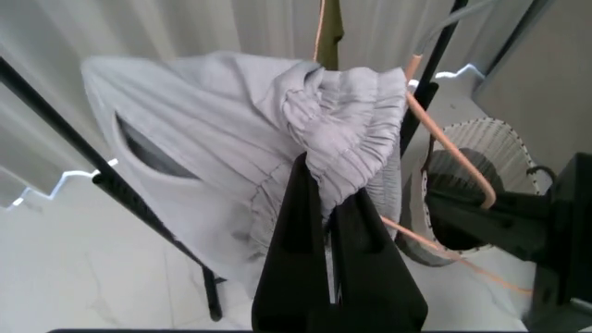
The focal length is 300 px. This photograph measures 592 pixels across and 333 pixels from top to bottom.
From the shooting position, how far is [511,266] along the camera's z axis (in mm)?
1174

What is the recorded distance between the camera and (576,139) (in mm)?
1241

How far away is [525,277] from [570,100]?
76.0 cm

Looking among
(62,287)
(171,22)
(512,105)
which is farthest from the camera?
(512,105)

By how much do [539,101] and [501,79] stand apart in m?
0.219

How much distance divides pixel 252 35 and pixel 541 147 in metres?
1.403

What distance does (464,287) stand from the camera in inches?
44.62

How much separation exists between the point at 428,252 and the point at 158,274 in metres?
1.020

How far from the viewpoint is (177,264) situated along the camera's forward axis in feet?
3.984

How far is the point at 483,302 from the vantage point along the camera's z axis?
1.103 metres

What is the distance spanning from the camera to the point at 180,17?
0.968 meters

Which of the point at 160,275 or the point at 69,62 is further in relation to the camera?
the point at 160,275

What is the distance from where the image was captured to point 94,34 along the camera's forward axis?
36.35 inches

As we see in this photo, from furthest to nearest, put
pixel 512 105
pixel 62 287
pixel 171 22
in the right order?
1. pixel 512 105
2. pixel 62 287
3. pixel 171 22

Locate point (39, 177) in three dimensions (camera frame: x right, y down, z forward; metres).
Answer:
(-1.149, 0.036, 1.310)

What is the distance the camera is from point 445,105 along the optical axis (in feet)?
5.346

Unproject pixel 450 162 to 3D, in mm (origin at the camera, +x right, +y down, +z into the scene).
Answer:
(610, -26, 1163)

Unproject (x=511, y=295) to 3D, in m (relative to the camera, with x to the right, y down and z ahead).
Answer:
(0.814, 0.477, 1.109)

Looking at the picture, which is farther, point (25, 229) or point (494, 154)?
point (25, 229)

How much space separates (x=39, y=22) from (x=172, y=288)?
0.982 m

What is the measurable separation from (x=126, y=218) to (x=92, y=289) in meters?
0.305

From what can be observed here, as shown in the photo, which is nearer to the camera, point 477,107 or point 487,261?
point 487,261

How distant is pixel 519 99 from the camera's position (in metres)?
1.429
